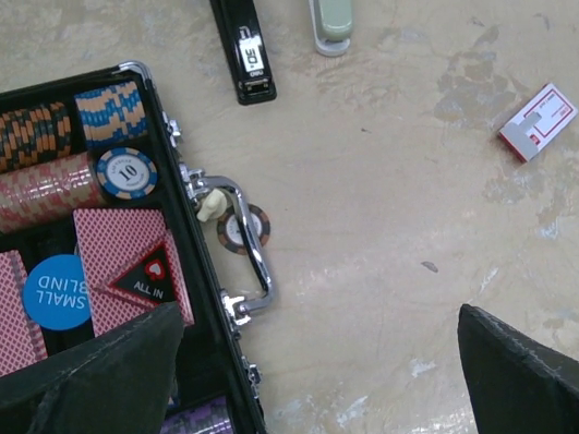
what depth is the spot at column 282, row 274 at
36.1 centimetres

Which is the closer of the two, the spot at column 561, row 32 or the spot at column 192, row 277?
the spot at column 192, row 277

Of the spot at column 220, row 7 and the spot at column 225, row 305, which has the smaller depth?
the spot at column 225, row 305

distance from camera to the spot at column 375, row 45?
41.5 centimetres

